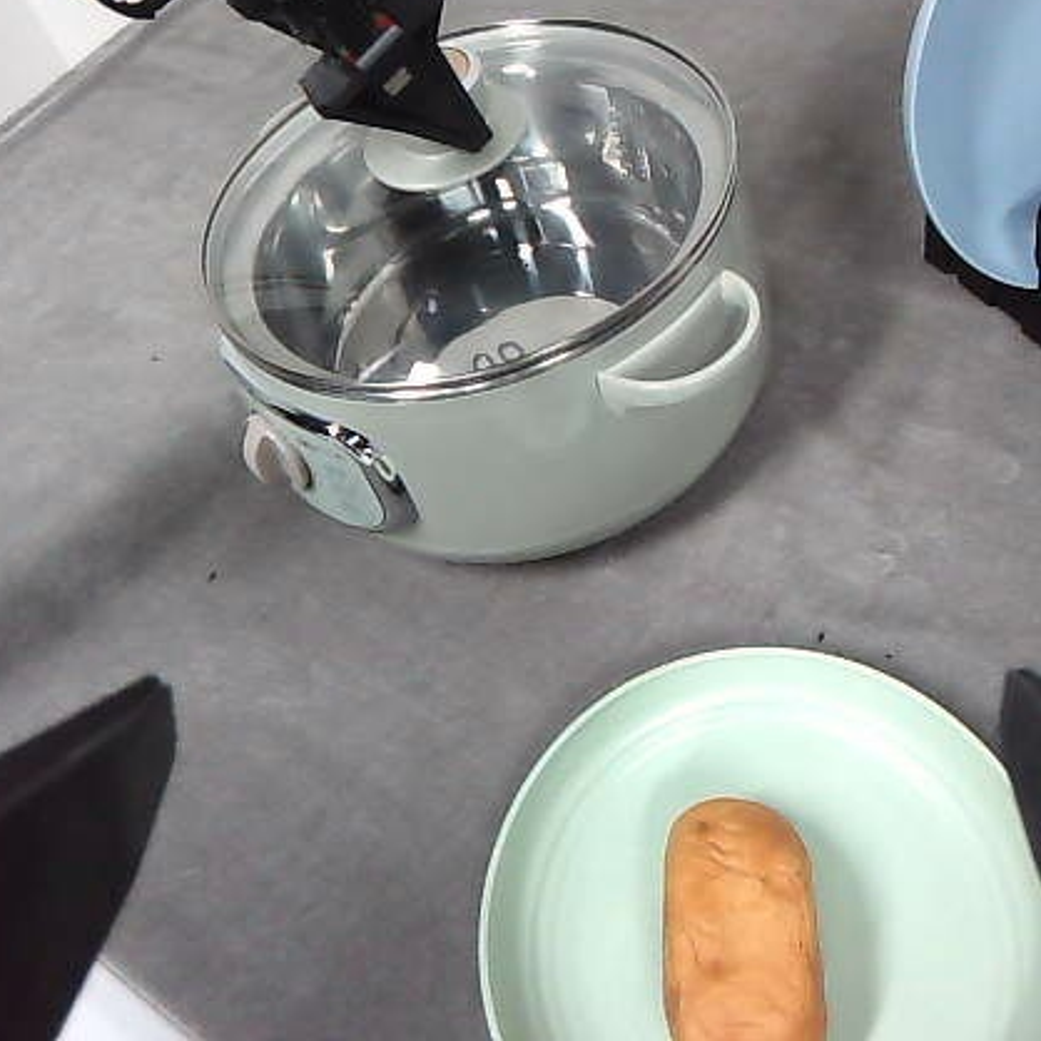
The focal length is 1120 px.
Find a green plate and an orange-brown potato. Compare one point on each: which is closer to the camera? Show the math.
Green plate: at (945, 942), depth ≈ 38.6 cm
Orange-brown potato: at (745, 977), depth ≈ 34.9 cm
Comparison: 34.9 < 38.6
Closer to the camera: orange-brown potato
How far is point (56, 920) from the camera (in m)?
0.09
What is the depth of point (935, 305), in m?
0.57
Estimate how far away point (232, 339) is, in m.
0.47
